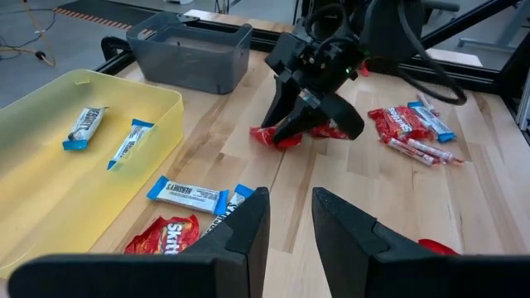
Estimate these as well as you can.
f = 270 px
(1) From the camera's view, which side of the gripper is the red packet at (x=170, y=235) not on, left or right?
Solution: Right
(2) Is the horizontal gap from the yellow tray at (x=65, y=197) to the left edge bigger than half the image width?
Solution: No
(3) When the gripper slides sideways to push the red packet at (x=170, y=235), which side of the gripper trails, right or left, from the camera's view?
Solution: Right
